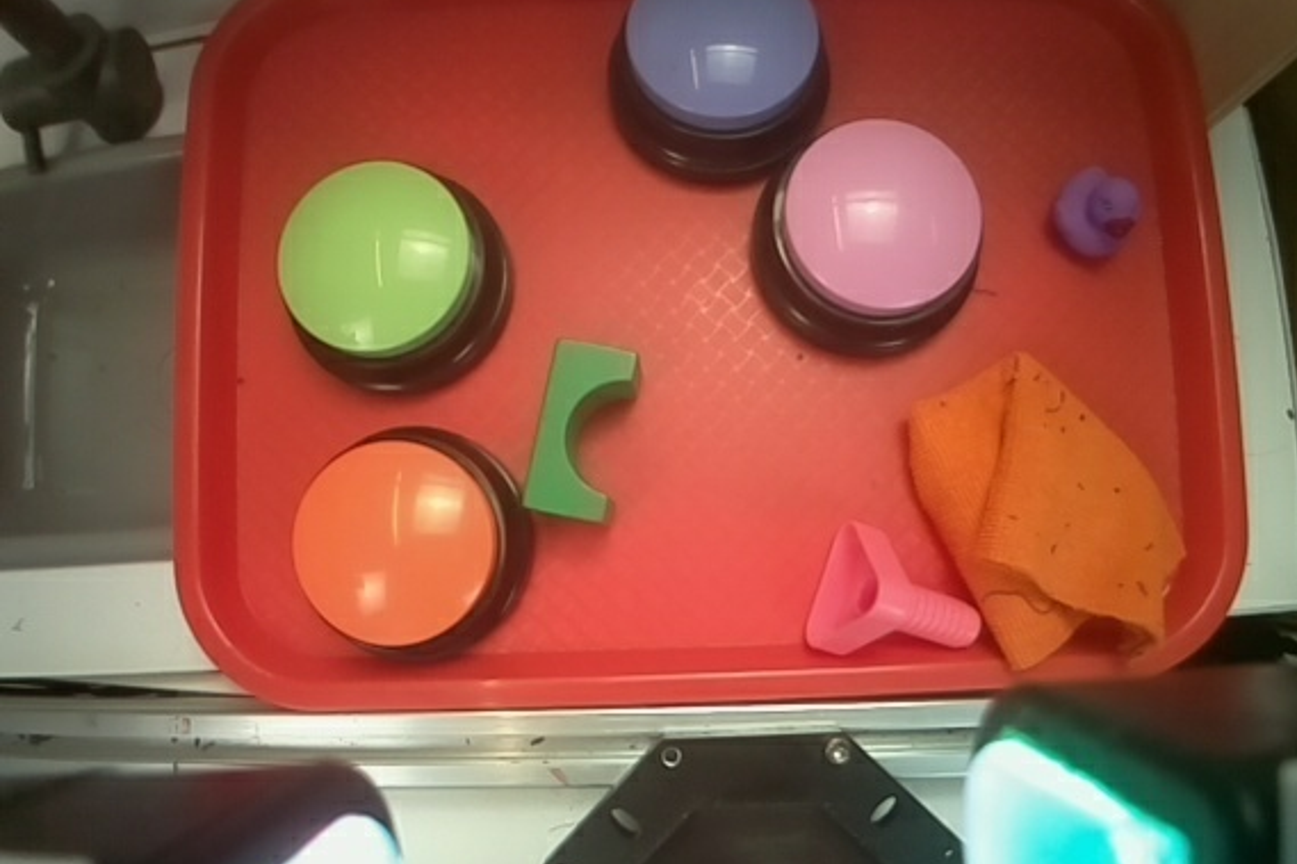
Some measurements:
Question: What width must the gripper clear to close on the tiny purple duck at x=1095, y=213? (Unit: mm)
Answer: 30 millimetres

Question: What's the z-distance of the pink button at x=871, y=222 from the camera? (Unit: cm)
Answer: 26.7 centimetres

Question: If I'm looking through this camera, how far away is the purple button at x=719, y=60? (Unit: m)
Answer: 0.270 metres

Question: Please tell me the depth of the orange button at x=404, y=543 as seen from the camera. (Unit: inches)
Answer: 9.8 inches

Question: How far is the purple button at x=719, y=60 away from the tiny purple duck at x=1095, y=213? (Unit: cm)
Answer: 15.9 centimetres

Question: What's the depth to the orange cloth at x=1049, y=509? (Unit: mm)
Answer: 269 millimetres

